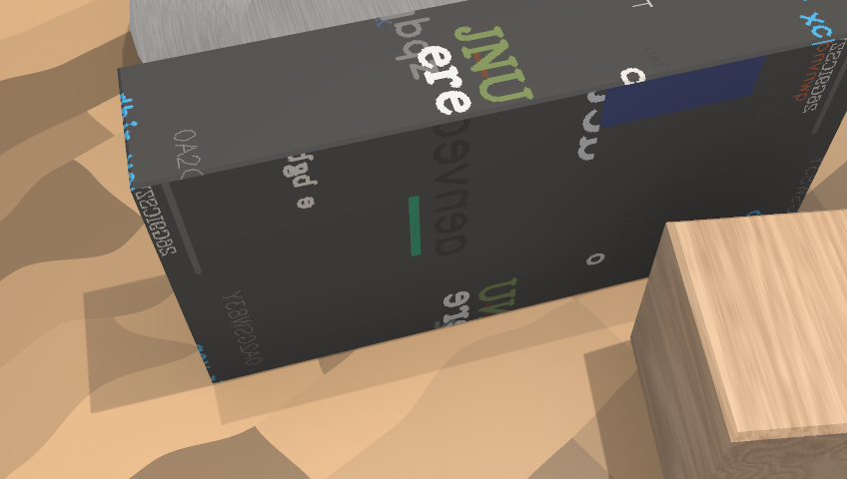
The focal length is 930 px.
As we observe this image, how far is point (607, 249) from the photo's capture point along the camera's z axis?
261mm

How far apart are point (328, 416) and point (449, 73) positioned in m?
0.102

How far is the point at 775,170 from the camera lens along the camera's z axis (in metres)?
0.252

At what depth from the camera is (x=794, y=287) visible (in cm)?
21.0

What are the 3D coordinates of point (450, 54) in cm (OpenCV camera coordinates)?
(0.6, -4.3, 21.4)

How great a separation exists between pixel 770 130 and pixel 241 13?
202mm

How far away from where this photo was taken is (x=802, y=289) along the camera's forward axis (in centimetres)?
20.9

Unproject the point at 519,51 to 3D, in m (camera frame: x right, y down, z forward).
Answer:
(0.022, -0.043, 0.214)

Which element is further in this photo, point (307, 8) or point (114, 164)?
point (307, 8)

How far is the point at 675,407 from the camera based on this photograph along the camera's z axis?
0.743ft

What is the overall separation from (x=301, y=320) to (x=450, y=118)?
0.077 m

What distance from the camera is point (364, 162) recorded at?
205 millimetres

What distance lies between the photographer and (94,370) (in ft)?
0.869

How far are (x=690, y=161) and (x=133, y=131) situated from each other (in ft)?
0.447

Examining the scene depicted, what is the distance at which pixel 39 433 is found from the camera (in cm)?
25.4

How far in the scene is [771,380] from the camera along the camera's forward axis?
0.642 feet

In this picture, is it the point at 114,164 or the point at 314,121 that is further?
the point at 114,164

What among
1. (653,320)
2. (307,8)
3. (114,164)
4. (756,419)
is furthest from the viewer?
(307,8)

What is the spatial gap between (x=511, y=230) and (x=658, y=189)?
0.040m

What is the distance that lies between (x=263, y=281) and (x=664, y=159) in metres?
0.105

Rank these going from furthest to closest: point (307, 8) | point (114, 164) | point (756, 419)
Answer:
point (307, 8), point (114, 164), point (756, 419)

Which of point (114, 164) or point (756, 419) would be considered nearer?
point (756, 419)

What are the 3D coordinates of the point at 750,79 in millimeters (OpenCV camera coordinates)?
(77, -38, 219)
